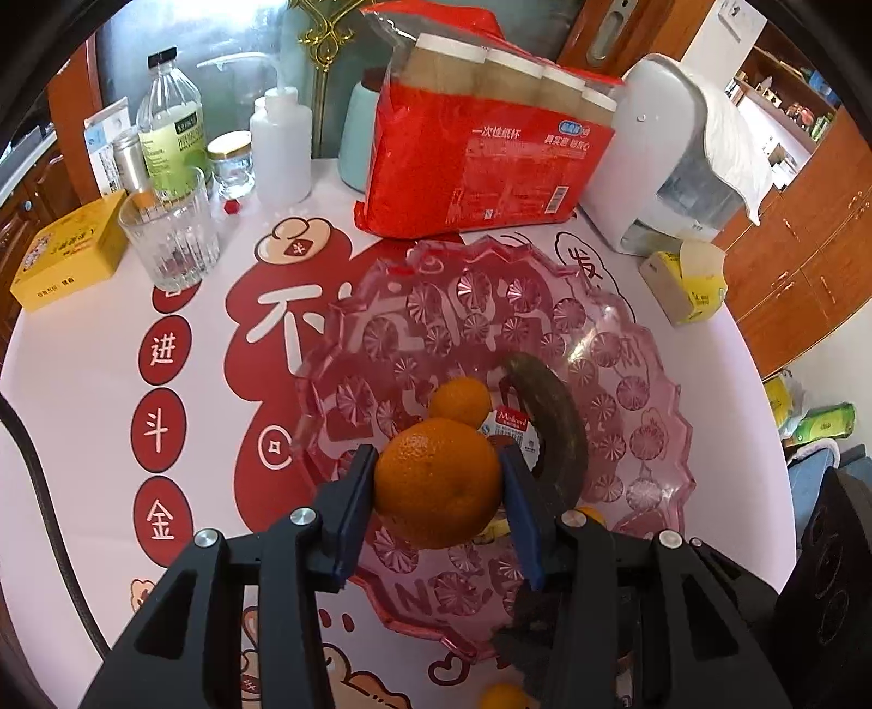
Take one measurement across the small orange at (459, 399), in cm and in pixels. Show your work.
Physical size ~ 4.0 cm
Endpoints: (433, 392), (492, 408)
Size in pixels = sqrt((492 - 433)**2 + (408 - 392)**2) = 61 px
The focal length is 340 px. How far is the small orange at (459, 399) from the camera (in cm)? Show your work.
Distance from the camera = focal length * physical size / size in pixels = 340 * 4.0 / 61 = 22.3 cm
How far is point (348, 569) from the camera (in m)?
0.069
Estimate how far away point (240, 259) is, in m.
0.260
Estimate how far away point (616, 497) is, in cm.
21.2
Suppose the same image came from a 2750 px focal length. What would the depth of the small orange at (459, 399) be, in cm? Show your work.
Distance from the camera = focal length * physical size / size in pixels = 2750 * 4.0 / 61 = 180.3 cm
